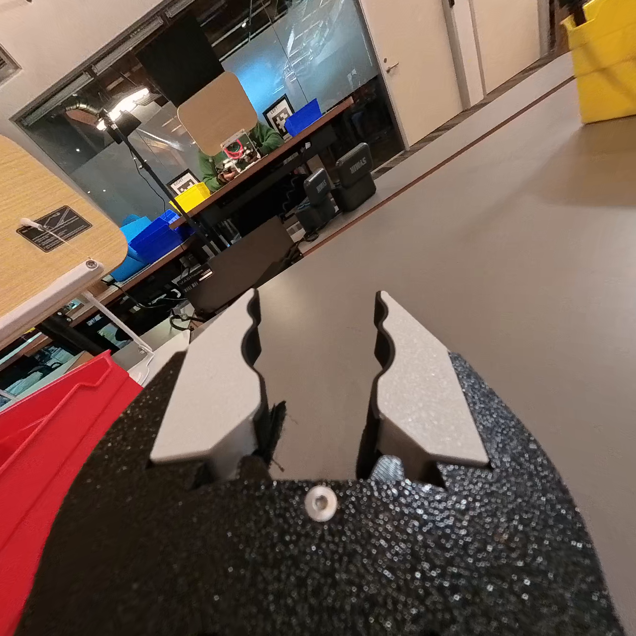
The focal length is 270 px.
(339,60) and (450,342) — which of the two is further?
(339,60)

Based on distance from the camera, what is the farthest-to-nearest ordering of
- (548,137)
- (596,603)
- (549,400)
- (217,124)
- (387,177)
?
(217,124), (387,177), (548,137), (549,400), (596,603)

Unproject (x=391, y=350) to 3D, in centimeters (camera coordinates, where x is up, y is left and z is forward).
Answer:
(-1.2, -2.6, 9.4)

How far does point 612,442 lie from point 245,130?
5.680 ft

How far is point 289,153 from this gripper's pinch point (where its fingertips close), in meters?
1.685

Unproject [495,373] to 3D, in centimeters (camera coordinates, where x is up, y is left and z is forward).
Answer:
(-3.2, -10.1, 15.2)

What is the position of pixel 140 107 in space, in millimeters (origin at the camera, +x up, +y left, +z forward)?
(999, 842, 1264)

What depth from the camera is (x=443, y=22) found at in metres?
3.166

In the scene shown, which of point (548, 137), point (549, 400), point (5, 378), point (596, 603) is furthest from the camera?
point (5, 378)

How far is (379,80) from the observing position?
3.315m

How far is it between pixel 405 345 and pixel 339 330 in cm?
16.3

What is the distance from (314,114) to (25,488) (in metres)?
2.048

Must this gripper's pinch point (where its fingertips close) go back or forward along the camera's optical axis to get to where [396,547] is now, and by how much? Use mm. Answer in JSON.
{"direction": "back", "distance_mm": 108}

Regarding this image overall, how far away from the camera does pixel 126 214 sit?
10.966 feet

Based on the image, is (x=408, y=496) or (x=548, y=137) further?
(x=548, y=137)

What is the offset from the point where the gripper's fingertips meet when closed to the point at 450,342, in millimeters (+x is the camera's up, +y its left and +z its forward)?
(-32, -90, 31)

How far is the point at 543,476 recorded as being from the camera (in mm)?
58

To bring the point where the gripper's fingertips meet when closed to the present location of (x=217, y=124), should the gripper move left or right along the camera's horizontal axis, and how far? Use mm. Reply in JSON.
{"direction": "left", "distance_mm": 507}

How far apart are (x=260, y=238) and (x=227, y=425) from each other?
20.69 inches

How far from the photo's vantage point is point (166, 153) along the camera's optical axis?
10.463 feet

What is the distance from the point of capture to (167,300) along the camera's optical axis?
7.613 ft

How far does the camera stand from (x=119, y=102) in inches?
46.72

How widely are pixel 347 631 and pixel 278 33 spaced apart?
4270 mm

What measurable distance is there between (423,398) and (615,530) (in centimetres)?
9.0

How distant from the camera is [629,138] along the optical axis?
0.244m

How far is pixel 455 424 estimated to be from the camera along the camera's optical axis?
0.068 meters
